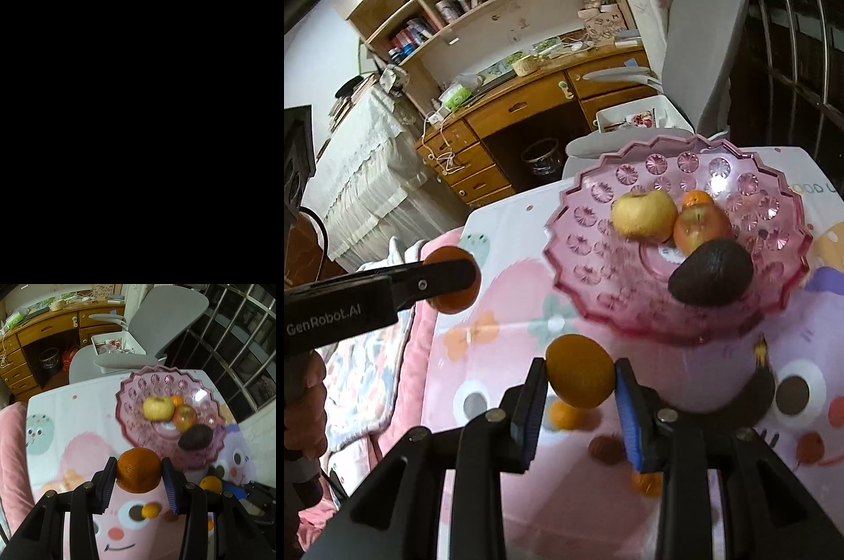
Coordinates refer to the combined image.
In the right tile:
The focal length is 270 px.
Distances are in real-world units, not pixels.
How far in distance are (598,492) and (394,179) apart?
1.516m

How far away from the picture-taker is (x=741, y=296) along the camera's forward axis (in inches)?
7.08

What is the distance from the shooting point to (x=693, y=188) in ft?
0.969

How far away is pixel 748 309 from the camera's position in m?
0.171

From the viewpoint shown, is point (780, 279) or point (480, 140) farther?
point (480, 140)

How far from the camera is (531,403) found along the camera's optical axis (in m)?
0.084

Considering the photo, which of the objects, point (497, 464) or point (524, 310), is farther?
point (524, 310)

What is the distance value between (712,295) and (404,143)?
156.0cm

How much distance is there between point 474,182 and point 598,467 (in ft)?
4.640

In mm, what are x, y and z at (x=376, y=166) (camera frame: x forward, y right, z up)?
(1095, -1055, 647)

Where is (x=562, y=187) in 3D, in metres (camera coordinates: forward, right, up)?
(0.432, -0.004, 0.158)

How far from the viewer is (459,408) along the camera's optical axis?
11.91 inches

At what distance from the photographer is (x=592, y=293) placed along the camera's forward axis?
244mm

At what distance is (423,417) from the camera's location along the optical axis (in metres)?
0.320

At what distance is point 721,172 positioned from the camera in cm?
26.6

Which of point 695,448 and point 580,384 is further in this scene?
point 580,384

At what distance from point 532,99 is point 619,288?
102.2 centimetres

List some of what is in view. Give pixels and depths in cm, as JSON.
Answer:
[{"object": "brown fruit", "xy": [607, 448], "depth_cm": 19.1}, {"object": "plate", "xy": [579, 241], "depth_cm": 29.3}]
